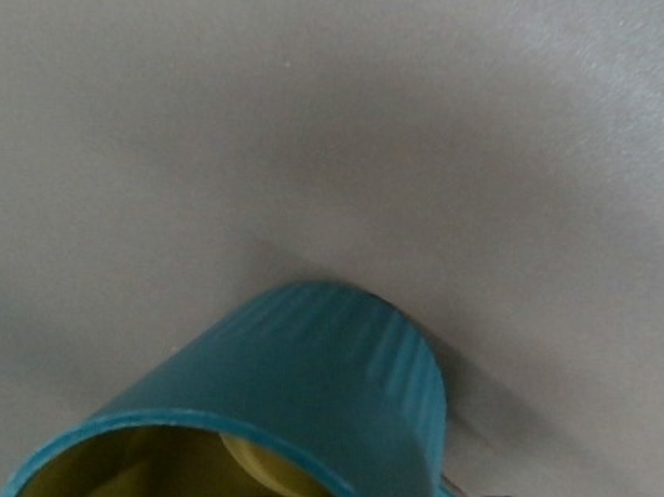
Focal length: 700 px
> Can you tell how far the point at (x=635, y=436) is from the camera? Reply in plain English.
I'd say 7.8 inches.
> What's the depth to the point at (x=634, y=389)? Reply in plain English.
Approximately 7.7 inches.
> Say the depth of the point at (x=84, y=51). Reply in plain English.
Somewhere near 8.5 inches.
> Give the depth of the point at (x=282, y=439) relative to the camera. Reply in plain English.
4.8 inches.
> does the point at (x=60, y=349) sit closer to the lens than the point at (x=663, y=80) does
No.
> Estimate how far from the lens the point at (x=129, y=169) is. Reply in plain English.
Its depth is about 8.6 inches.
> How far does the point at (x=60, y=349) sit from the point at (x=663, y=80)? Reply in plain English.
About 7.9 inches, straight-line.
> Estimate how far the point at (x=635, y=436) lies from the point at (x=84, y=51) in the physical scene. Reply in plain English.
Looks like 7.8 inches.
